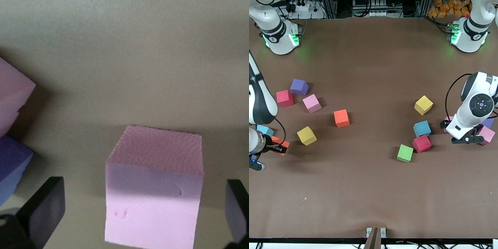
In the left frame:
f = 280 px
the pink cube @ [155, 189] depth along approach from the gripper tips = 0.6 cm.
